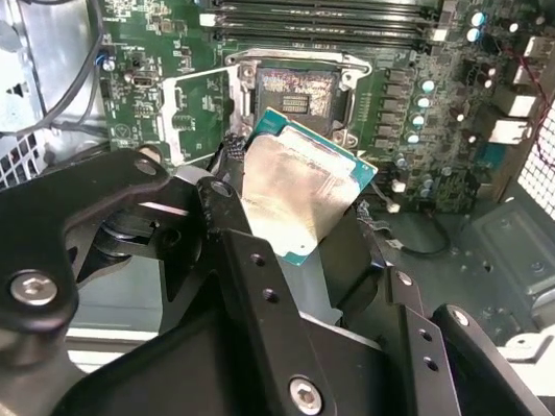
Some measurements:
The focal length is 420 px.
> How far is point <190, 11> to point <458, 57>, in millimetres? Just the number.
186
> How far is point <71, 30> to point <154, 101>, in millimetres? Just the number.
74
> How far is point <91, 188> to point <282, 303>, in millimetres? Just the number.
47
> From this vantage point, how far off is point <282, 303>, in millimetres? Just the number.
77
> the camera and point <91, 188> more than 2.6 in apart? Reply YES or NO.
YES.
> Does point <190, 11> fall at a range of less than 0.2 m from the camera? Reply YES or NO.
NO.
